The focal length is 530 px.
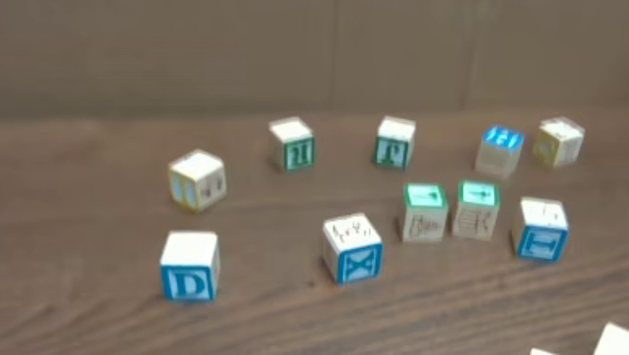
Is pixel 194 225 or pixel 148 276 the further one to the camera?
pixel 194 225

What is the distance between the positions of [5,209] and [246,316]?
215 millimetres

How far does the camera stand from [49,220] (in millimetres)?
394

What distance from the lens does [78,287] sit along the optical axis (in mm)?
335

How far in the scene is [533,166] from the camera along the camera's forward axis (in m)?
0.47

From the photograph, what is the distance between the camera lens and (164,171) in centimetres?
45.4

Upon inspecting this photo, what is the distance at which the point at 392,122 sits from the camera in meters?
0.47

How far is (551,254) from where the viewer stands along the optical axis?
360 millimetres

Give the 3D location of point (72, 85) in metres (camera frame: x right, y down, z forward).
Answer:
(-0.230, -0.087, 0.530)

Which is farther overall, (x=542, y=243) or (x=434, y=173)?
(x=434, y=173)

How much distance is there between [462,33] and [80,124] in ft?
1.27

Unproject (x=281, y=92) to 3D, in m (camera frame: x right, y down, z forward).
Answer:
(-0.032, -0.086, 0.554)

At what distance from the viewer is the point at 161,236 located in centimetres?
37.9

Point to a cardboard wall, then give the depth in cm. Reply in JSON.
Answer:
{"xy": [317, 10], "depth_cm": 51.6}

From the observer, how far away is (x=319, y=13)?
0.52 m

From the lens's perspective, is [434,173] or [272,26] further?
[272,26]

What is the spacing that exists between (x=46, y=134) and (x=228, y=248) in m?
0.25

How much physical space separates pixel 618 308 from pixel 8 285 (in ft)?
1.27
